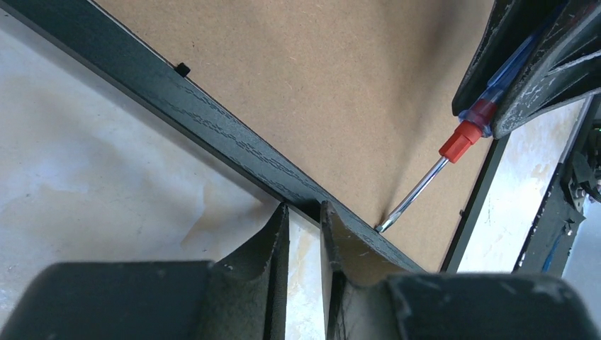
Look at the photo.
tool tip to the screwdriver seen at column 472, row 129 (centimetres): 10.3
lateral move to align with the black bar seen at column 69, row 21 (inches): left: 2.9
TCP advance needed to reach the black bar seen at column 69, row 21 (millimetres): 16
